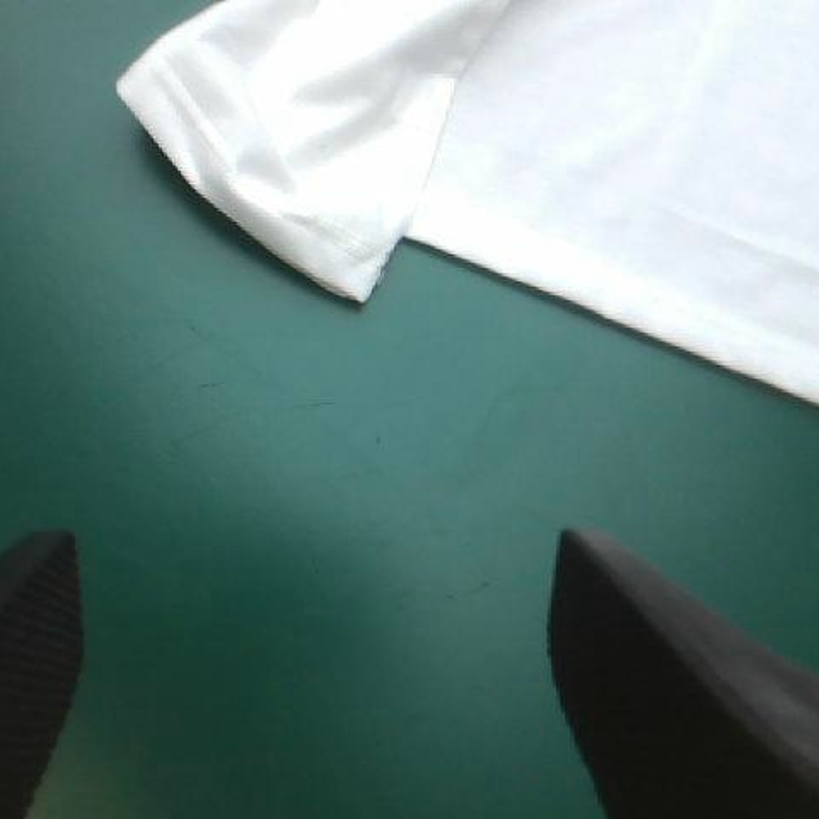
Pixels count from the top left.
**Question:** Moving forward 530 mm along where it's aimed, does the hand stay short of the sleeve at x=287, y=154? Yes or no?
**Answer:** no

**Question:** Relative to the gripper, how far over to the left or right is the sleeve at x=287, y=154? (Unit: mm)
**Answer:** 10 mm to the left

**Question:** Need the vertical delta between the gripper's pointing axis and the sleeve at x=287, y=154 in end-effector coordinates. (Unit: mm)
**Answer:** 34 mm up

